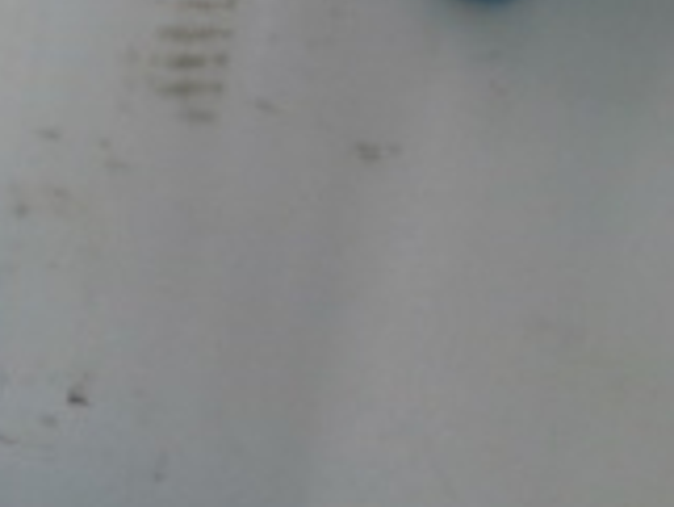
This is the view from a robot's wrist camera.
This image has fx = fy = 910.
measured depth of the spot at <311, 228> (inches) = 13.6
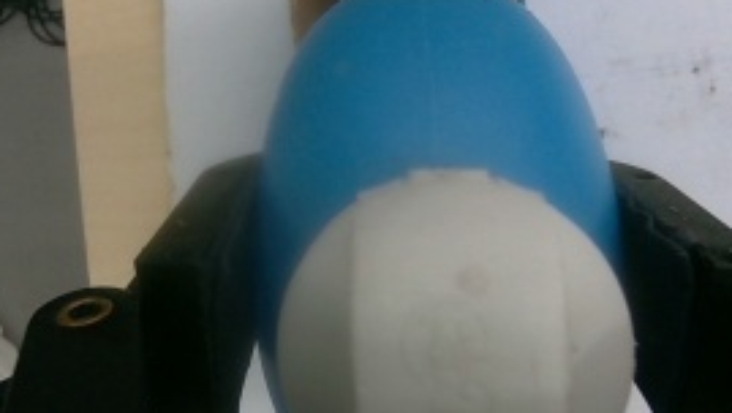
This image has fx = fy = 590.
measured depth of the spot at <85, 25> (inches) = 17.9
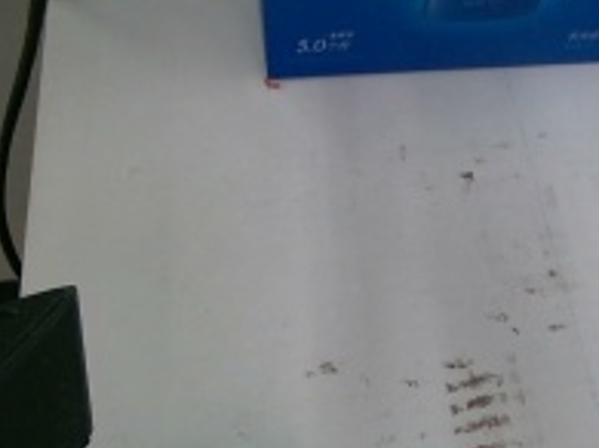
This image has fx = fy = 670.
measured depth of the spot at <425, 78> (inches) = 17.1
